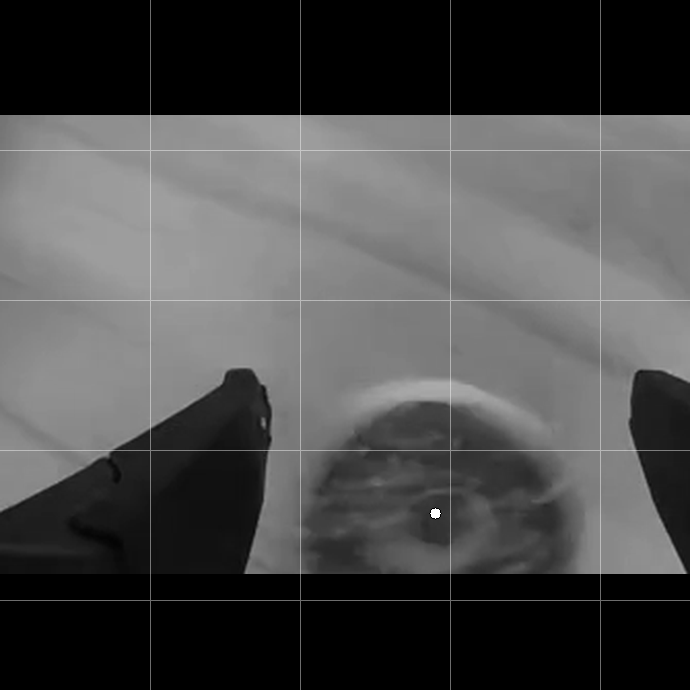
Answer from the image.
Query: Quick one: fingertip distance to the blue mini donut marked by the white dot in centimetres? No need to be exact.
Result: 2 cm.
